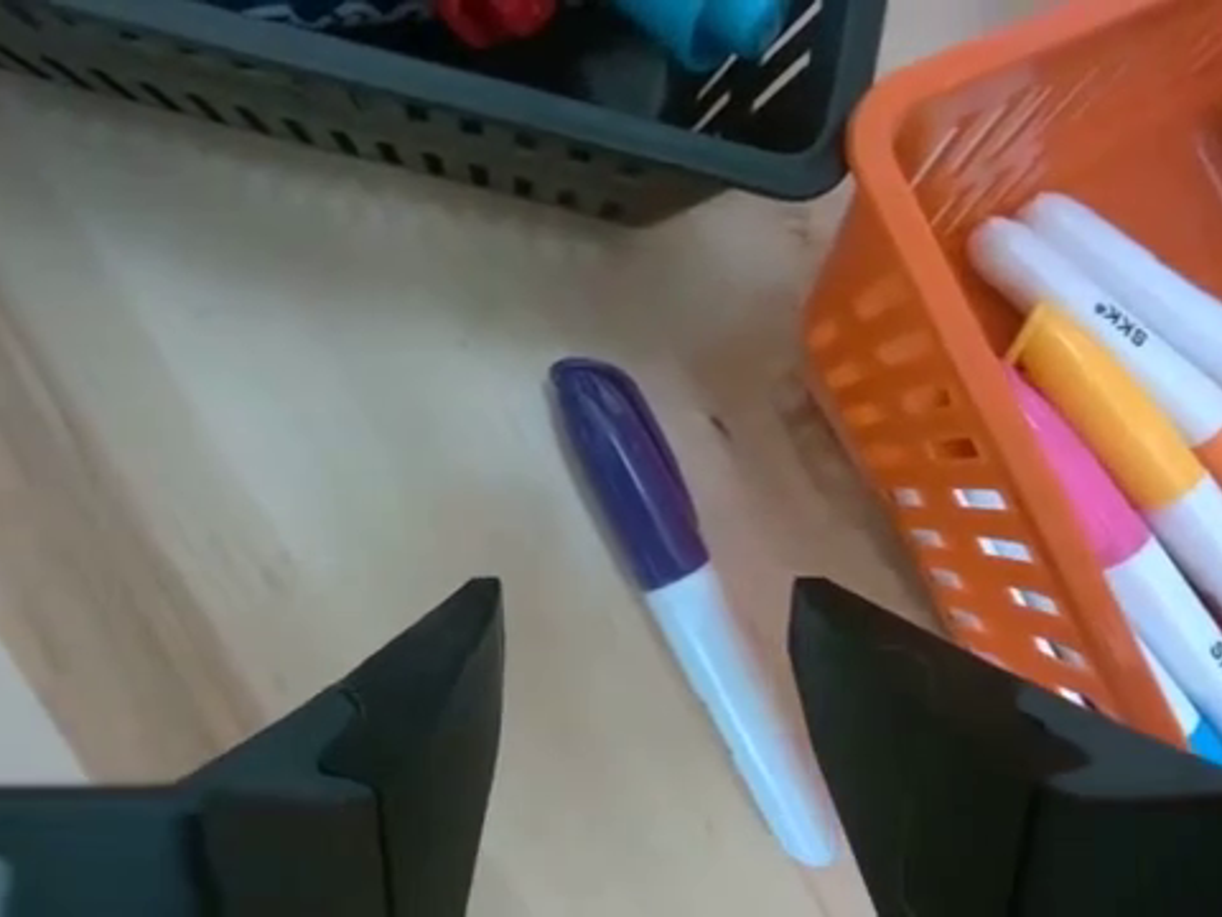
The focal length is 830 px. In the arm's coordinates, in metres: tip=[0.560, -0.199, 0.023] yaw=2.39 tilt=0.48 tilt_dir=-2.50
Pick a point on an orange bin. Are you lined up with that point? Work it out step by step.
Orange bin: pixel (1129, 383)
Going straight down, the gripper lands at: (617, 592)
Offset right in the picture ≈ 0.082 m
Offset up in the picture ≈ 0.034 m
Picture right, in the arm's axes = (cos(yaw), sin(yaw)) = (cos(2.39), sin(2.39)) = (-0.731, 0.683)
Picture up, in the arm's axes = (-sin(yaw), cos(yaw)) = (-0.683, -0.731)
Move = offset right × picture right + offset up × picture up = 0.082 × (-0.731, 0.683) + 0.034 × (-0.683, -0.731) = (-0.083, 0.031) m
Target = tip + move = (0.560, -0.199) + (-0.083, 0.031) = (0.477, -0.168) m
Distance to move = √((-0.083)² + 0.031²) = 0.089 m
Lined up (within 0.02 m)? 0.089 ≥ 0.02, so no
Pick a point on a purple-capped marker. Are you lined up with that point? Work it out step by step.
Purple-capped marker: pixel (681, 599)
Going straight down, the gripper lands at: (617, 592)
Offset right in the picture ≈ 0.008 m
Offset up in the picture ≈ 0.000 m
Picture right, in the arm's axes = (cos(yaw), sin(yaw)) = (cos(2.39), sin(2.39)) = (-0.731, 0.683)
Picture up, in the arm's axes = (-sin(yaw), cos(yaw)) = (-0.683, -0.731)
Move = offset right × picture right + offset up × picture up = 0.008 × (-0.731, 0.683) + 0.000 × (-0.683, -0.731) = (-0.006, 0.005) m
Target = tip + move = (0.560, -0.199) + (-0.006, 0.005) = (0.554, -0.194) m
Distance to move = √((-0.006)² + 0.005²) = 0.008 m
Lined up (within 0.02 m)? 0.008 < 0.02, so yes
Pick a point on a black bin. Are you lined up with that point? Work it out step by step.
Black bin: pixel (512, 115)
Going straight down, the gripper lands at: (617, 592)
Offset right in the picture ≈ -0.019 m
Offset up in the picture ≈ 0.052 m
Picture right, in the arm's axes = (cos(yaw), sin(yaw)) = (cos(2.39), sin(2.39)) = (-0.731, 0.683)
Picture up, in the arm's axes = (-sin(yaw), cos(yaw)) = (-0.683, -0.731)
Move = offset right × picture right + offset up × picture up = -0.019 × (-0.731, 0.683) + 0.052 × (-0.683, -0.731) = (-0.022, -0.051) m
Target = tip + move = (0.560, -0.199) + (-0.022, -0.051) = (0.538, -0.250) m
Distance to move = √((-0.022)² + (-0.051)²) = 0.056 m
Lined up (within 0.02 m)? 0.056 ≥ 0.02, so no
